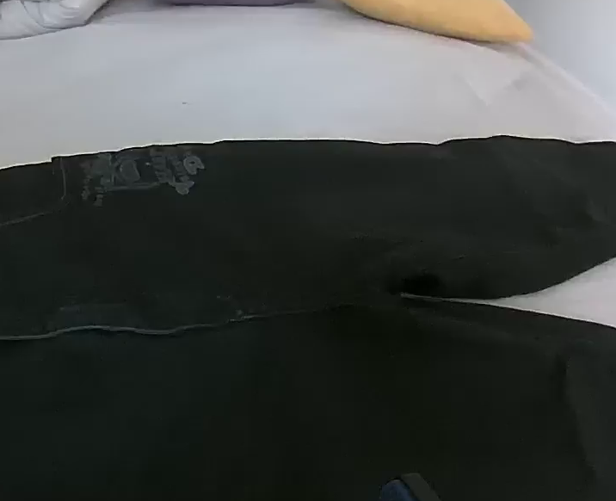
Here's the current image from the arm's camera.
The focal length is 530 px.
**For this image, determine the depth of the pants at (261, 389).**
12 inches

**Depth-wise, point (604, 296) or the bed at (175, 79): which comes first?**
point (604, 296)

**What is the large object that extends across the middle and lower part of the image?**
It is a pair of dark trousers.

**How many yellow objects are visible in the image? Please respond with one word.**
One

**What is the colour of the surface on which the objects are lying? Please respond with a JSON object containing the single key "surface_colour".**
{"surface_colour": "white"}

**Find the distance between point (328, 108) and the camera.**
27 inches

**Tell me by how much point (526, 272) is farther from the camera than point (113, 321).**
4 inches

